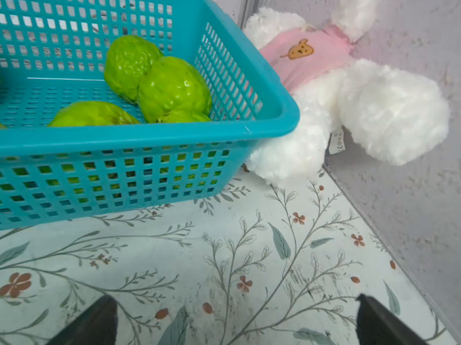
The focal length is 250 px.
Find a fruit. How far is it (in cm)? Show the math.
Location: (131, 57)
Opposite edges: (113, 90), (143, 39)
Apparent span = sqrt((143 - 113)^2 + (90 - 39)^2) = 59 px
Physical span: about 6.9 cm
Depth = focal length * physical span / apparent span = 250 * 6.9 / 59 = 29.2 cm
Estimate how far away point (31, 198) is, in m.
0.16
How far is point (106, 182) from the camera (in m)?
0.17
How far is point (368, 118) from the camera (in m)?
0.22
